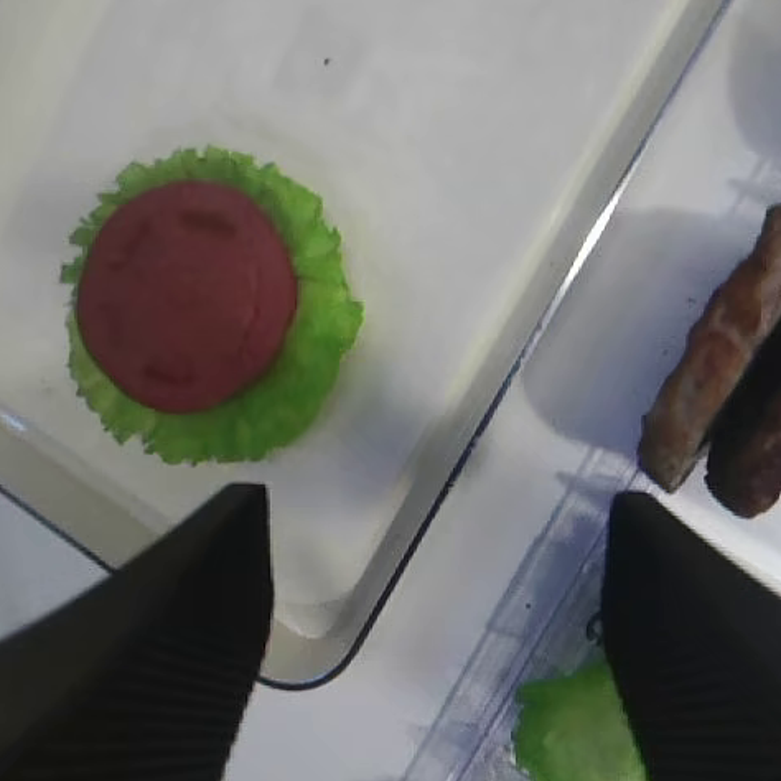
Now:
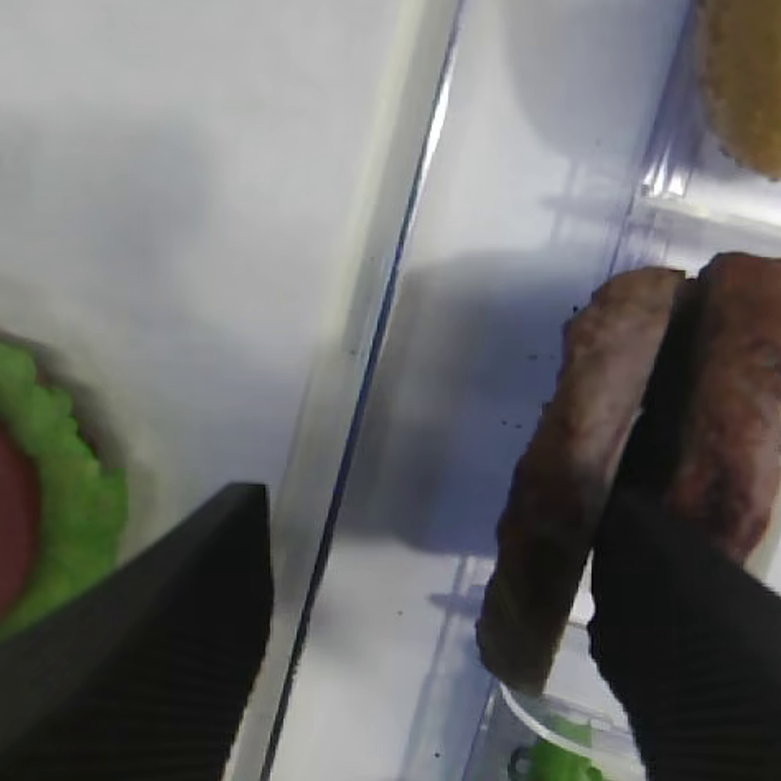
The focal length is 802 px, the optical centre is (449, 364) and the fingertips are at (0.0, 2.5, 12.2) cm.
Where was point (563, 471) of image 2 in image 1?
[753, 291]
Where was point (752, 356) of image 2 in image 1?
out of view
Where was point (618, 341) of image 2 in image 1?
out of view
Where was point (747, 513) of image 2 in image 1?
out of view
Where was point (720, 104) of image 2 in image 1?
out of view
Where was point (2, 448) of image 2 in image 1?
[284, 266]
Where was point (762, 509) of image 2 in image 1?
out of view
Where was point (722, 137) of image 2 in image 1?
out of view
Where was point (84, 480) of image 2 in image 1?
[332, 302]
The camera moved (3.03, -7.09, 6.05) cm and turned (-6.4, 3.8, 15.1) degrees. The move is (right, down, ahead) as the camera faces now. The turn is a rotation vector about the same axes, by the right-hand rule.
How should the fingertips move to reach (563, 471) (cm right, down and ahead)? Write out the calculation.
Same point in image 1: (753, 291)
Lens distortion: small
Without the rotation = (753, 291) rotated by (6.4, -3.8, -15.1) degrees = (659, 133)
Parallax in y = 133 - 471 = -338 px
Pixels from centre = 133 - 364 = -231 px
Depth = (focal length * move down - pixels from centre * move ahead) / parallax = (802 * (-7.09) - (-231) * 6.05) / (-338) = (-5686.18 - (-1397.55)) / (-338) = -4288.63 / (-338) = 12.7 cm
Right of the camera = (x - centre x) * depth / focal length = (563 - 449) * 12.7 / 802 = 1.8 cm
Down from the camera = (y - centre y) * depth / focal length = (471 - 364) * 12.7 / 802 = 1.7 cm
Offset = (right, down, depth) - fingertips = (1.8, 1.7, 12.7) - (0.0, 2.5, 12.2) = (1.8, -0.8, 0.5) cm
Would closing now pinch that exact spot? maybe
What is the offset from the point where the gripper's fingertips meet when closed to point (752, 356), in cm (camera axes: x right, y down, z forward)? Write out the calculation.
Same point in image 1: out of view, so can't triangulate
Estimated depth: about 13.1 cm
Right of the camera = (x - centre x) * depth / focal length = (752 - 449) * 13.1 / 802 = 4.9 cm
Down from the camera = (y - centre y) * depth / focal length = (356 - 364) * 13.1 / 802 = -0.1 cm
Offset = (right, down, depth) - fingertips = (4.9, -0.1, 13.1) - (0.0, 2.5, 12.2) = (4.9, -2.6, 0.9) cm
Would closing now pinch that exact spot? no
